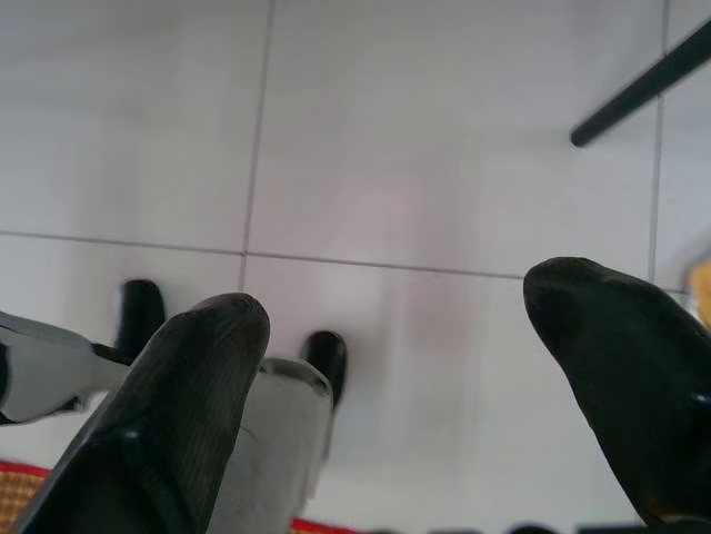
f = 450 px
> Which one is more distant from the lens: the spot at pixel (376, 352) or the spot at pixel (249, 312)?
spot at pixel (376, 352)
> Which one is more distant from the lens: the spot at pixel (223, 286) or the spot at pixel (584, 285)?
spot at pixel (223, 286)
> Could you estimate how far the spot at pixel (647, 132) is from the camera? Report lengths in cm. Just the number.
65.3
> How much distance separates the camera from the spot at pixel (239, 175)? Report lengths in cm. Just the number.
66.8
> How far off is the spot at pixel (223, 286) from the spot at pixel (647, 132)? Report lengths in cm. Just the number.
65.6
